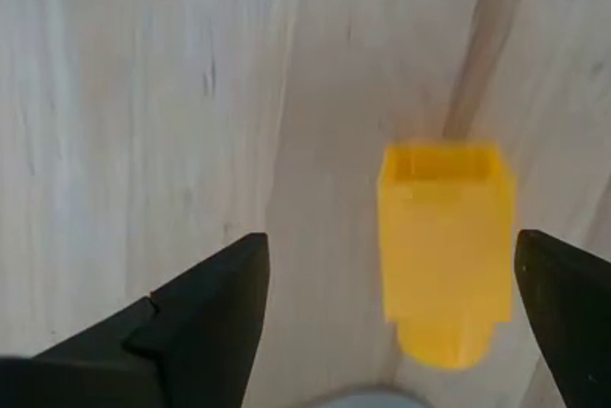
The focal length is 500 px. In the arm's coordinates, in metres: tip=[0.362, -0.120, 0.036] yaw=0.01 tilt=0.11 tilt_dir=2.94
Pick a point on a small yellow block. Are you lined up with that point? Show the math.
Small yellow block: at (447, 196)
Going straight down, the gripper lands at: (390, 221)
Error right in the image: about 0.013 m
Error up in the image: about 0.007 m
Image right, in the arm's axes = (cos(yaw), sin(yaw)) = (cos(0.01), sin(0.01)) = (1.000, 0.010)
Image up, in the arm's axes = (-sin(yaw), cos(yaw)) = (-0.010, 1.000)
Move = error right * image right + error up * image up = 0.013 * (1.000, 0.010) + 0.007 * (-0.010, 1.000) = (0.013, 0.007) m
Goal = tip + move = (0.362, -0.120) + (0.013, 0.007) = (0.375, -0.113) m
Length of the move = sqrt(0.013^2 + 0.007^2) = 0.015 m
Lined up (within 0.02 m)? 0.015 < 0.02, so yes
